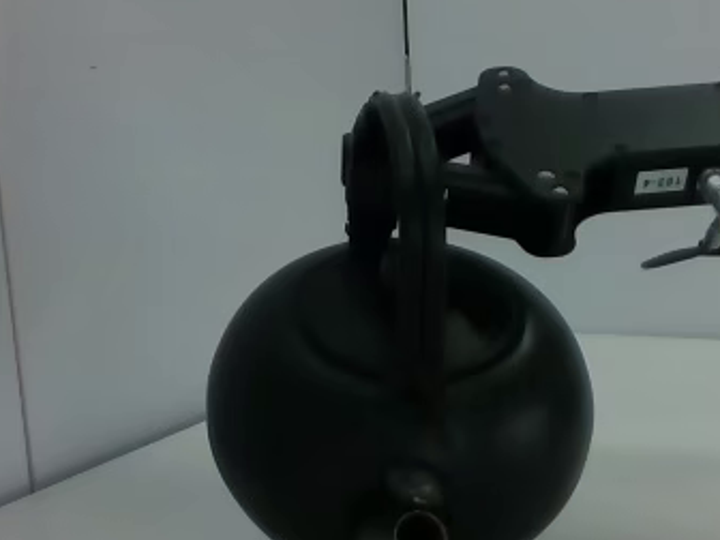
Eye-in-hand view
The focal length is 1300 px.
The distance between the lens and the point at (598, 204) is 439 millimetres.
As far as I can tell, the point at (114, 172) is 701 millimetres from the camera.
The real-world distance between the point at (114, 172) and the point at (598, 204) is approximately 337 millimetres.
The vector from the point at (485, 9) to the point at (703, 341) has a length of 268 millimetres.
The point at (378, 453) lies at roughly 382 millimetres from the camera.
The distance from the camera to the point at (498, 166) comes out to 420 millimetres.
